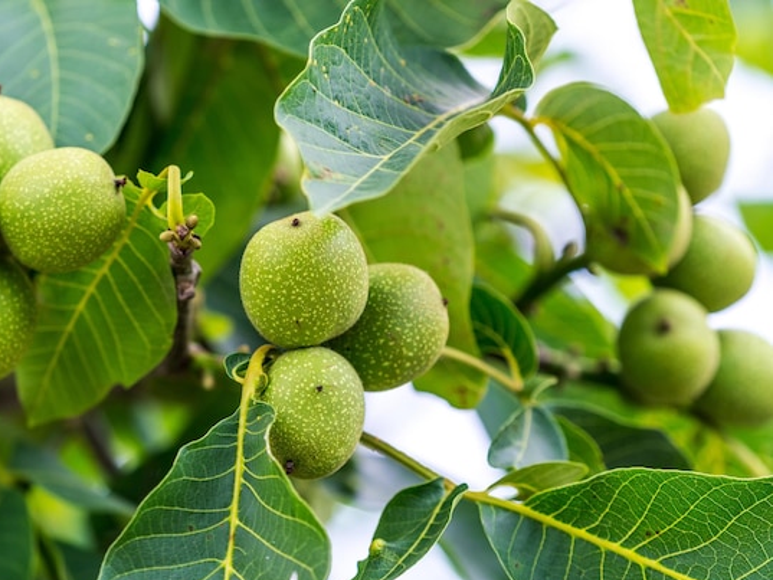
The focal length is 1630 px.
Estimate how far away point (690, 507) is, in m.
0.511
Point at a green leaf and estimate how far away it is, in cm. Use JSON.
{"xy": [439, 256], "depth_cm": 61.2}
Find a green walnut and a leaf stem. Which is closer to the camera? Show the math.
Green walnut: at (304, 279), depth ≈ 48.9 cm
Leaf stem: at (484, 367), depth ≈ 59.2 cm
Compare the depths: 48.9 < 59.2
Closer: green walnut
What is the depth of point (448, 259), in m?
0.610
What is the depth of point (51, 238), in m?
0.507
